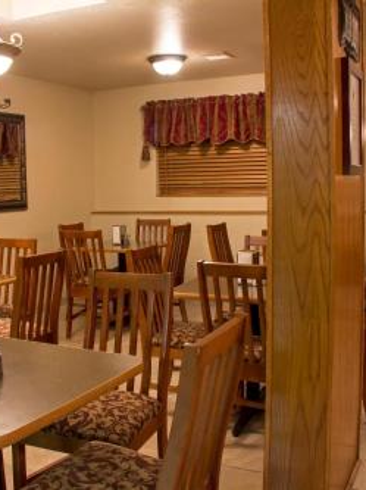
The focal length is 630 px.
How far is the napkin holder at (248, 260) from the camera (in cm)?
368.9
